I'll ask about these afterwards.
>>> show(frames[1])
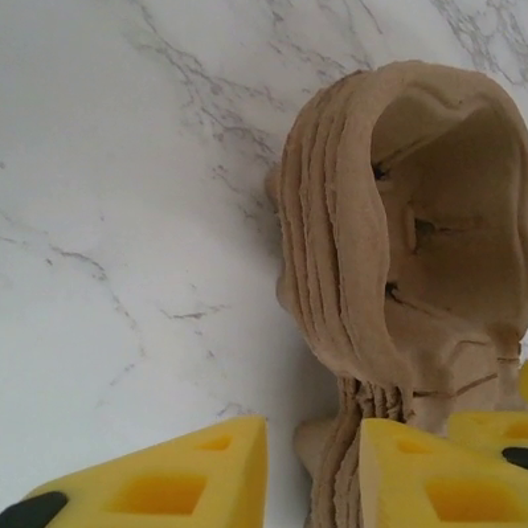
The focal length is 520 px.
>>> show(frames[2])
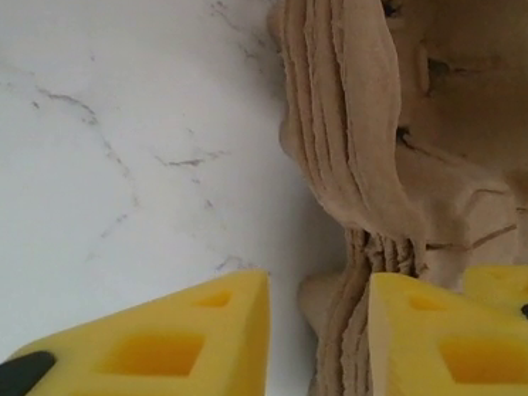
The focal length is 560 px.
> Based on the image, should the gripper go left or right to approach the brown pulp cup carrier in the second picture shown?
Right
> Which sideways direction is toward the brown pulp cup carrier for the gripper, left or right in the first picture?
Right
